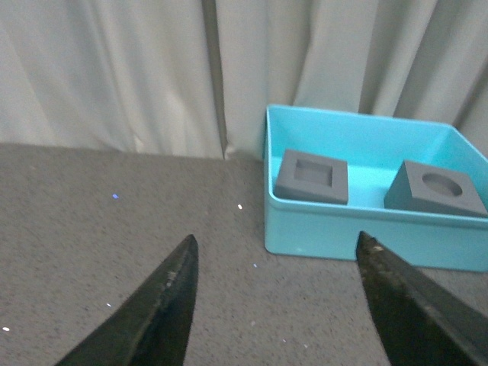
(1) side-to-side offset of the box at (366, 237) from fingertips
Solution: right: 2.8 cm
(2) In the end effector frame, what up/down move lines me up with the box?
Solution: up: 0.6 cm
